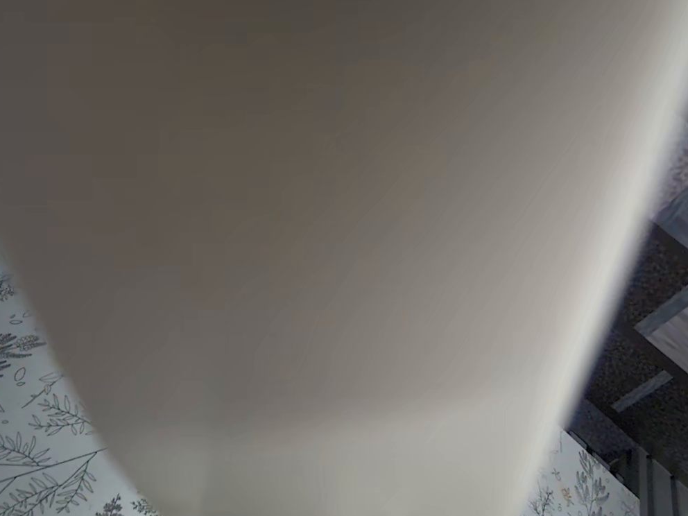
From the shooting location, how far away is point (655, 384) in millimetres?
525

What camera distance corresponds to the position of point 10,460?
9.80 inches

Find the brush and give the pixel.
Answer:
[297, 182]

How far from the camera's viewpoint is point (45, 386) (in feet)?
0.92

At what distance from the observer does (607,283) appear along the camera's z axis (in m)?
0.05

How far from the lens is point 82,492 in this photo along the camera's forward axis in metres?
0.26

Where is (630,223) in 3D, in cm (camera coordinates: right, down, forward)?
(3.0, -0.4, 5.2)

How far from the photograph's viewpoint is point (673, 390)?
20.40 inches

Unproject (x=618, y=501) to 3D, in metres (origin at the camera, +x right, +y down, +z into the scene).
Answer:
(0.264, 0.219, 0.478)

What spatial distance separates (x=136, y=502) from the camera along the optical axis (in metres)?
0.27

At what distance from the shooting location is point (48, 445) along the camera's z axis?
26.2 centimetres
